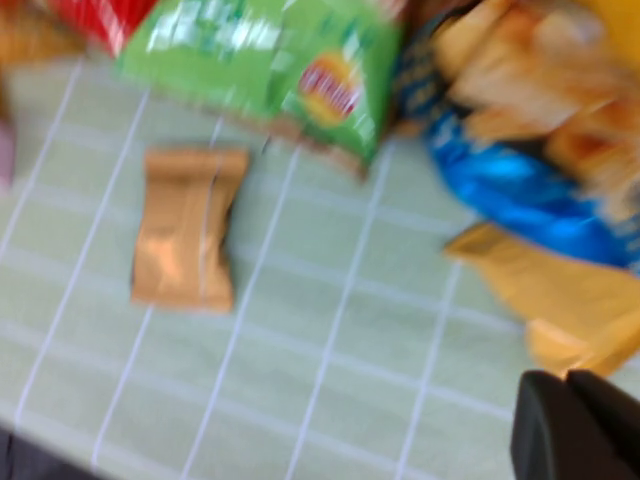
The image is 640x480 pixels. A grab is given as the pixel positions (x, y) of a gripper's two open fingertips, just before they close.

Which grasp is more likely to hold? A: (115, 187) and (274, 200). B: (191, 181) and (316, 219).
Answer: A

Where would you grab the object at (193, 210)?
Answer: [[132, 224], [254, 229]]

